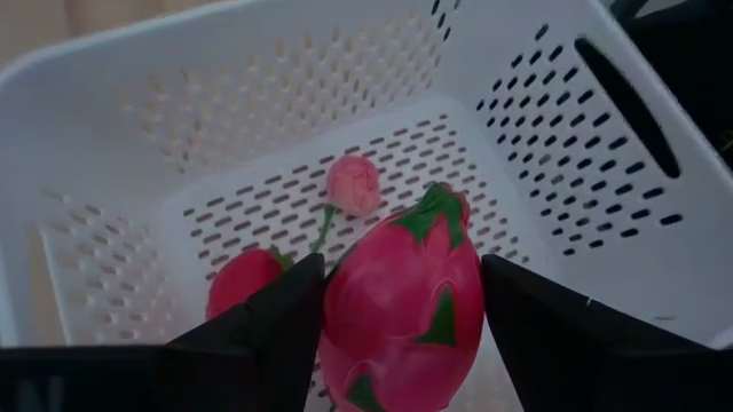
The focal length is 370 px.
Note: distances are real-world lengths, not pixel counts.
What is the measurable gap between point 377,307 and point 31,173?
10.5 cm

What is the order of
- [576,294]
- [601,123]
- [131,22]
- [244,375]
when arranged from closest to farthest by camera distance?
[244,375] < [576,294] < [601,123] < [131,22]

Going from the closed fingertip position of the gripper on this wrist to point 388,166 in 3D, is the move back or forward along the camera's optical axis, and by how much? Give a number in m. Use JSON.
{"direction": "forward", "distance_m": 0.088}

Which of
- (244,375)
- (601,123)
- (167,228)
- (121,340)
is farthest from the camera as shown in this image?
(167,228)

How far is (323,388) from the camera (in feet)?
0.523

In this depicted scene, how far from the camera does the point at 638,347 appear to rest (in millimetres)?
57

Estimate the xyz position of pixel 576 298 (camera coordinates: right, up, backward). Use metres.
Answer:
(0.043, -0.018, -0.077)

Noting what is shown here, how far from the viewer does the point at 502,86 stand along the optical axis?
0.188 meters

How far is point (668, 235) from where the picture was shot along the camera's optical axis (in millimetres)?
134

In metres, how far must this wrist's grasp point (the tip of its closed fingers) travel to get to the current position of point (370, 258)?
0.019

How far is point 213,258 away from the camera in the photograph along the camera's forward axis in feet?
0.563

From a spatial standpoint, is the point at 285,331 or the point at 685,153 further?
the point at 685,153

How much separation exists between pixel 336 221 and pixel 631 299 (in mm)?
131

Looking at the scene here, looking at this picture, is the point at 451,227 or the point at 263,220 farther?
the point at 263,220

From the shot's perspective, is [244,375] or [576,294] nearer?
[244,375]

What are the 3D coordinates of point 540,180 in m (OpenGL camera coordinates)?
(0.087, 0.015, -0.188)

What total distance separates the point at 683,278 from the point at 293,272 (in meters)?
0.136

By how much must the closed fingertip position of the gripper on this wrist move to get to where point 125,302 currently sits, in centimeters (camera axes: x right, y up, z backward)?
(-9.3, -1.3, -1.6)

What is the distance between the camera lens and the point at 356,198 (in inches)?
6.92

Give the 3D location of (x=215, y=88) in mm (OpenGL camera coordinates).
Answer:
(-61, 48, -146)

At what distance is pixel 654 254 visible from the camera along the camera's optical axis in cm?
14.0

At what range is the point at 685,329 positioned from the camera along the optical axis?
12.3 cm

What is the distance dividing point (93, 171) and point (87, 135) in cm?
1.2

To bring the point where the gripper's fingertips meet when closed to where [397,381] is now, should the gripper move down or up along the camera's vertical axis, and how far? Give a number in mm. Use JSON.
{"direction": "down", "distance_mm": 23}

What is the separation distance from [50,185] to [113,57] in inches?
1.73

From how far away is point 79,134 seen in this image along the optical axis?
12.5 centimetres

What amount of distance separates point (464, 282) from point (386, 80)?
128 millimetres
